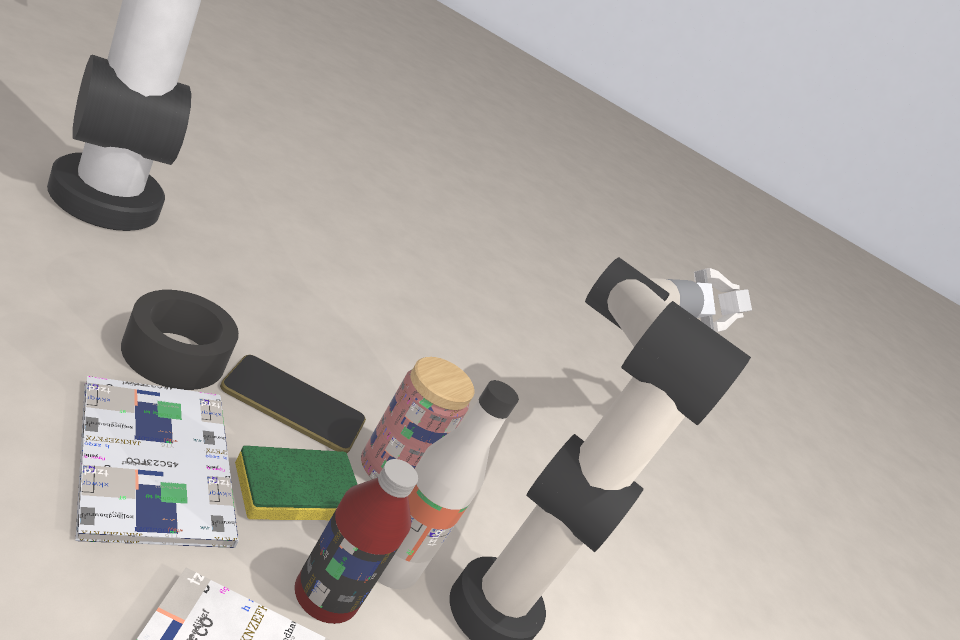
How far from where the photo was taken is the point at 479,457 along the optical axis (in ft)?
2.285

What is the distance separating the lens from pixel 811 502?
1.338 meters

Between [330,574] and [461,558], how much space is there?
202 millimetres

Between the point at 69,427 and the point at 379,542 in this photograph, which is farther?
the point at 69,427

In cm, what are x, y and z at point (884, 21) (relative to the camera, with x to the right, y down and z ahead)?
(168.3, -124.2, 331.9)

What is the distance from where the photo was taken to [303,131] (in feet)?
5.148

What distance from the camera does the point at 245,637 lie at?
24.89 inches

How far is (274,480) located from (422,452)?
154 millimetres

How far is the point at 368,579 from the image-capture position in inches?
26.48

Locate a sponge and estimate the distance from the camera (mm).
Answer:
[292, 482], 772 mm

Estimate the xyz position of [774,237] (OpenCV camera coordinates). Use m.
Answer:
(1.091, -0.306, 2.955)

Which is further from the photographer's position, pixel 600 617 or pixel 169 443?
pixel 600 617

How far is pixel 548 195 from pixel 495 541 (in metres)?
1.271

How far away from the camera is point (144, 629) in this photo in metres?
0.598

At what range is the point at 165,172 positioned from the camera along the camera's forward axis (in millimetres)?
1182

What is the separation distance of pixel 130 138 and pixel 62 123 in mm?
278

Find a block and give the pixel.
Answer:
(735, 302)

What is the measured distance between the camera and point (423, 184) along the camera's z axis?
1653 millimetres

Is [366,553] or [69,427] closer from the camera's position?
[366,553]
